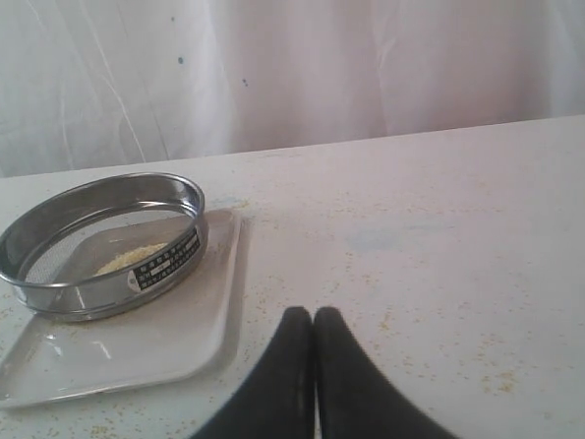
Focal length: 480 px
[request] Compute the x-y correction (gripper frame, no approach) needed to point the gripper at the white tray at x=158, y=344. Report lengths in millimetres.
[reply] You'd move 120 millimetres to the left and 169 millimetres down.
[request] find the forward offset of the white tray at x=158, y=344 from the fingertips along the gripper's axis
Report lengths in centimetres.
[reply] Close to 24.6 centimetres.
